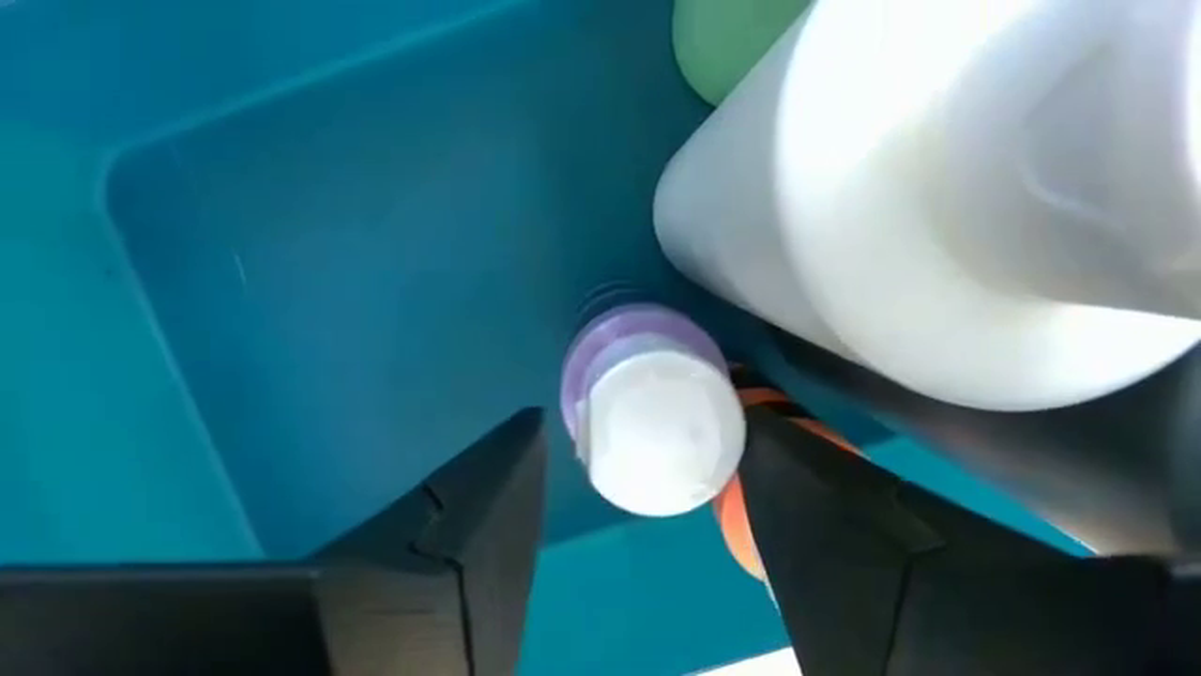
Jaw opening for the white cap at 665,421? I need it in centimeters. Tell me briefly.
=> The estimated width of the white cap at 665,421 is 2.5cm.
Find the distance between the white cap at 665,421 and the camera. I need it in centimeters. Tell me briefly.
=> The white cap at 665,421 appears at a camera distance of 9.3cm.
